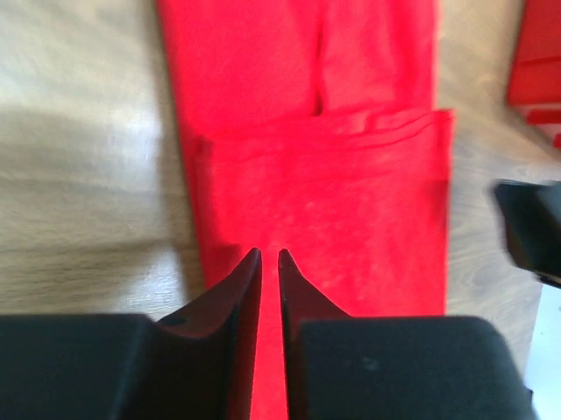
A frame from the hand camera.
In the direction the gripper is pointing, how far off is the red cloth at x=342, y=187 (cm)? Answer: 7.0 cm
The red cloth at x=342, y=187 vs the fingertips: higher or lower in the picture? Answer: higher
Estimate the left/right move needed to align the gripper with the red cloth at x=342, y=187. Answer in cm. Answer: 4.4 cm to the right
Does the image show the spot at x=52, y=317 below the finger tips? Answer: yes
